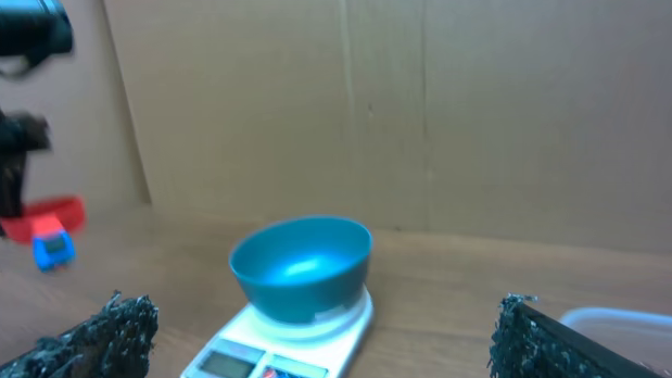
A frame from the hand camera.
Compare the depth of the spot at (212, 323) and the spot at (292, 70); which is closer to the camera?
Looks like the spot at (212, 323).

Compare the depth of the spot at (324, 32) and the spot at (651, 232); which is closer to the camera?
Looks like the spot at (651, 232).

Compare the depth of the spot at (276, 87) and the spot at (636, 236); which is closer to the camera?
Looks like the spot at (636, 236).

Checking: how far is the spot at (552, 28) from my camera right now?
About 47.9 centimetres.

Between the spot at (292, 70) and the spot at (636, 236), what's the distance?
approx 61.5 centimetres

